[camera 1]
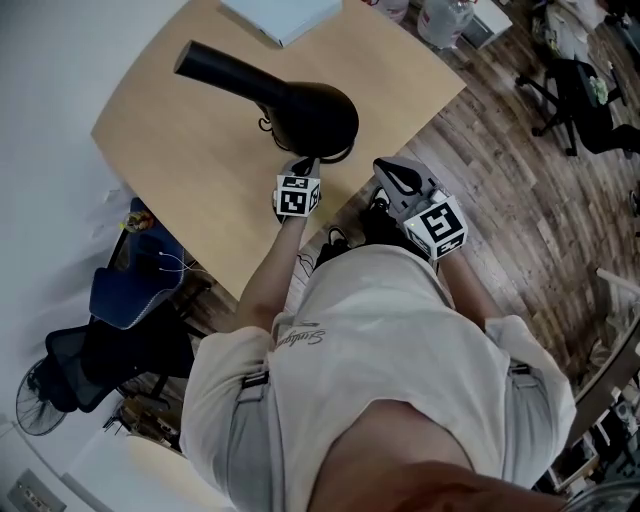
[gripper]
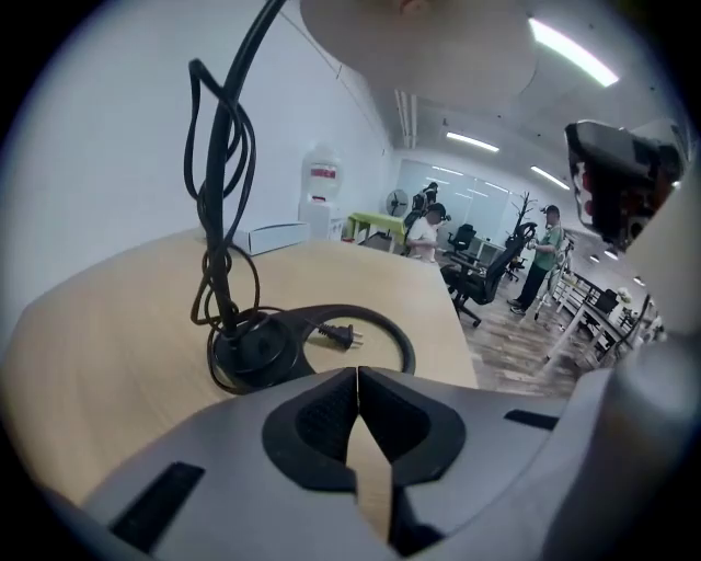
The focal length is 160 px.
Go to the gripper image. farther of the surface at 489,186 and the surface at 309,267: the surface at 489,186
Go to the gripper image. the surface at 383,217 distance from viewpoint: 2.02 metres
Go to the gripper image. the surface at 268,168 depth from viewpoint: 0.85 metres
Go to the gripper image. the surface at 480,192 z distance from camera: 3.51 metres
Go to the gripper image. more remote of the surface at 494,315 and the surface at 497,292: the surface at 497,292
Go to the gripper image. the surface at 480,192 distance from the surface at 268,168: 5.10 metres
